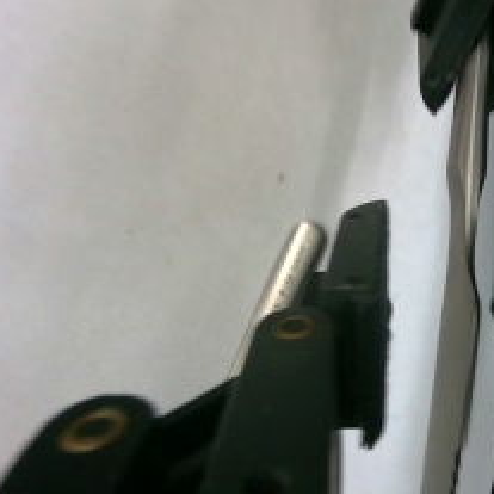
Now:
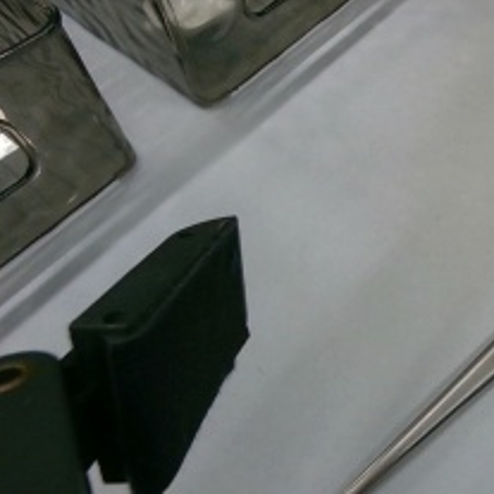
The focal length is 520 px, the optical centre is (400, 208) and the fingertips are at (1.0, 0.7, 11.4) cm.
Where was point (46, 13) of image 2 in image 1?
out of view
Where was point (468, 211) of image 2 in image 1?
[165, 206]
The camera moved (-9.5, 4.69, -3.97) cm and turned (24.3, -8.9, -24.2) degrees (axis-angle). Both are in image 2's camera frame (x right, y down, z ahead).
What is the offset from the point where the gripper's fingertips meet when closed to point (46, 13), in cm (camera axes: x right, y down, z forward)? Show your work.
Match in image 1: out of view, so can't triangulate
Depth by eye ≈ 16.9 cm
Right of the camera ≈ -11.7 cm
Down from the camera ≈ -6.4 cm
From the fingertips = (right, down, depth) - fingertips = (-11.7, -6.4, 16.9) - (1.0, 0.7, 11.4) = (-12.7, -7.1, 5.5) cm
Between the fingers? no
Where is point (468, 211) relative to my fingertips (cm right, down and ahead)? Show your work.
Match in image 1: (165, 206)
Lens distortion: small
Without the rotation = (165, 206) rotated by (-24.3, 8.9, 24.2) degrees = (221, 343)
Disparity in x = 221 - 468 = -247 px
Pixels from centre = 221 - 400 = -179 px
Depth = (focal length * move right - pixels from centre * move ahead) / disparity = (520 * (-9.5) - (-179) * (-3.97)) / (-247) = (-4940 - 710.63) / (-247) = -5650.63 / (-247) = 22.9 cm
Right of the camera = (x - centre x) * depth / focal length = (468 - 400) * 22.9 / 520 = 3.0 cm
Down from the camera = (y - centre y) * depth / focal length = (211 - 208) * 22.9 / 520 = 0.1 cm
From the fingertips = (right, down, depth) - fingertips = (3.0, 0.1, 22.9) - (1.0, 0.7, 11.4) = (2.0, -0.6, 11.5) cm
Between the fingers? no
